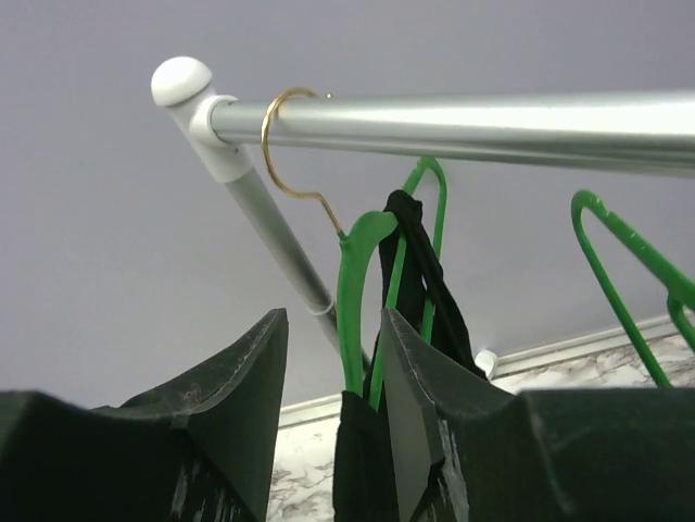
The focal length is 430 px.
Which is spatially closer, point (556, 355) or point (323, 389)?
point (556, 355)

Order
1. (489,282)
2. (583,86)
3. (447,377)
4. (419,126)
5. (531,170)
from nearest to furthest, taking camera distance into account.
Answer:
(447,377) → (419,126) → (583,86) → (531,170) → (489,282)

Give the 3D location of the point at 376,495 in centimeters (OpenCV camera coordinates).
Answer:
(1.2, 10.8, 19.8)

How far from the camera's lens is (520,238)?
50.1cm

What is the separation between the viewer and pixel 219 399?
76 mm

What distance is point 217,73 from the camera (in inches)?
13.69

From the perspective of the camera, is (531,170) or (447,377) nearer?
(447,377)

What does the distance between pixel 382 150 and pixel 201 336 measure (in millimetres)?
508

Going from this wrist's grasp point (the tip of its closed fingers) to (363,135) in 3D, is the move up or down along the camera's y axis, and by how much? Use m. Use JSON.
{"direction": "up", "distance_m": 0.063}

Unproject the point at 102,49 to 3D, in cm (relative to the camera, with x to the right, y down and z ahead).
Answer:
(-19.3, -16.6, 32.8)

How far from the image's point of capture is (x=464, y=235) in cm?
49.1

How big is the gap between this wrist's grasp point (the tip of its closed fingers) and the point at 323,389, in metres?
0.585

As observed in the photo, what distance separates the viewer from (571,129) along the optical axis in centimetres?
10.2

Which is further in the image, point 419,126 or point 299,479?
point 299,479

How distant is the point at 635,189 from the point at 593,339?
0.251 m

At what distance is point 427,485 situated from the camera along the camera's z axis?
6.3 centimetres

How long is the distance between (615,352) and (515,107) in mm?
610

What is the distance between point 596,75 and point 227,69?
31.9 centimetres

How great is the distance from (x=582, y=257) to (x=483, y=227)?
15.0 cm

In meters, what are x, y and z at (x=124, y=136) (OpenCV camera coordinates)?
(-0.202, -0.113, 0.378)

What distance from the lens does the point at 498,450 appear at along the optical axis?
0.041 meters

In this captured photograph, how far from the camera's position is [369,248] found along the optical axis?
24.4 cm

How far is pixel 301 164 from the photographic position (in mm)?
412

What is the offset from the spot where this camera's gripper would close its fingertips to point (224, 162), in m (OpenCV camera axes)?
(-0.062, -0.074, 0.081)

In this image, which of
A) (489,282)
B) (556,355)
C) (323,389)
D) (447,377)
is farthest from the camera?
(323,389)

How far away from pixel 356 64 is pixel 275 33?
6.9cm

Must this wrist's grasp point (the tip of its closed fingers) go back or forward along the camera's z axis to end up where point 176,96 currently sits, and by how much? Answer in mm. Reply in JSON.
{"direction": "forward", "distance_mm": 53}
